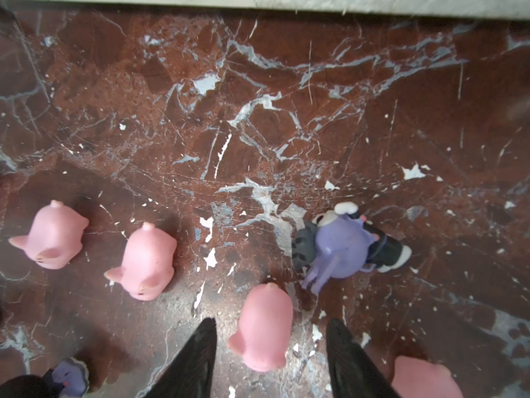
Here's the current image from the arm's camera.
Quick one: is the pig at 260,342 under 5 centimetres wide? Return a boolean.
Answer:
true
